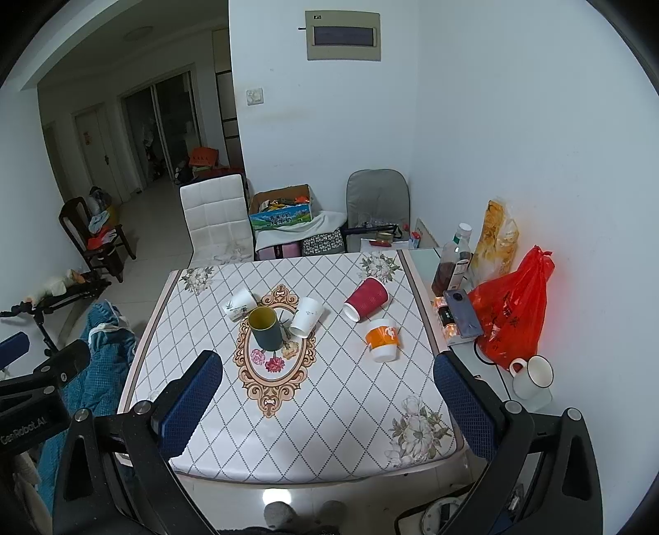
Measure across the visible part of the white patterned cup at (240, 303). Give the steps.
Actual span ≈ 10.5 cm
Endpoints: (225, 316), (252, 294)
Apparent span = √((252 − 225)² + (316 − 294)²) = 35 px
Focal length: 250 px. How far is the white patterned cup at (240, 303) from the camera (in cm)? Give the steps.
Distance from the camera = focal length × actual span / apparent span = 250 × 10.5 / 35 = 75.0 cm
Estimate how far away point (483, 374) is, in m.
0.597
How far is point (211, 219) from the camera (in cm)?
139.6
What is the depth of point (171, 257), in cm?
216.0
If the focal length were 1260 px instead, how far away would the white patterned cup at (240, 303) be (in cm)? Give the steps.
Distance from the camera = focal length × actual span / apparent span = 1260 × 10.5 / 35 = 378.0 cm
